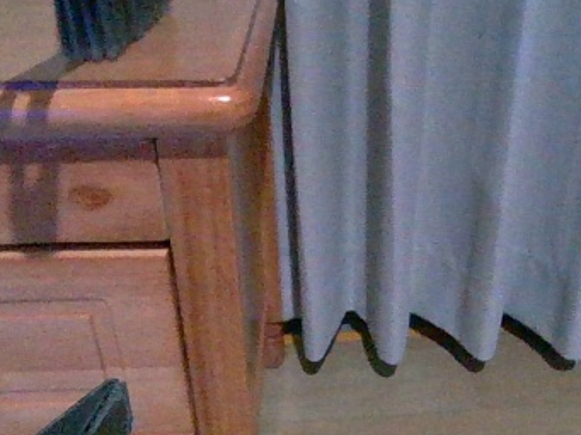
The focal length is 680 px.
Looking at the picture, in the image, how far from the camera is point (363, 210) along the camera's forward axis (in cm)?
83.0

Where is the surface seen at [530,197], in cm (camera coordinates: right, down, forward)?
(29.1, -2.5, 80.4)

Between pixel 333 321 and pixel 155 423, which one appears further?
pixel 333 321

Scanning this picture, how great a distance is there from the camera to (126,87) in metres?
0.355

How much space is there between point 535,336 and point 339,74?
49.3cm

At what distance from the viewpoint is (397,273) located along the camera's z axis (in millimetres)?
829

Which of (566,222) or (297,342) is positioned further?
(297,342)

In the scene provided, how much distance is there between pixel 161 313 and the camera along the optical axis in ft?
1.398

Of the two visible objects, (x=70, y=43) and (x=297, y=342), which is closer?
(x=70, y=43)

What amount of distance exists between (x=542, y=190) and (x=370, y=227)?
0.698ft

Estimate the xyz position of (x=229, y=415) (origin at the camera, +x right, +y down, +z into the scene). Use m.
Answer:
(-0.042, 0.136, 0.465)

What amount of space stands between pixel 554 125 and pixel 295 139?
0.297 metres

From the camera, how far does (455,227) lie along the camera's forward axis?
842 mm

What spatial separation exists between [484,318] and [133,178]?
596 mm

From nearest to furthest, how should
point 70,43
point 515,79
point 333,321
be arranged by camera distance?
point 70,43 → point 515,79 → point 333,321

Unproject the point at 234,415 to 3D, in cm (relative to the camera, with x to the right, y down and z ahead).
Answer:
(-3.8, 13.7, 46.6)

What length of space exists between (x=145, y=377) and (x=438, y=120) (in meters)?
0.471

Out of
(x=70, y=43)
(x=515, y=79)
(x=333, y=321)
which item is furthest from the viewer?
(x=333, y=321)

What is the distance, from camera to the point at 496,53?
0.716 metres

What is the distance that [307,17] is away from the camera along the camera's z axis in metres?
0.699

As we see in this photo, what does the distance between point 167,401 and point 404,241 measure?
0.420 m

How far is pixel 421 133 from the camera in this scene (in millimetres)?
742

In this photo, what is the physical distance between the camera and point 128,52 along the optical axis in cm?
41.1
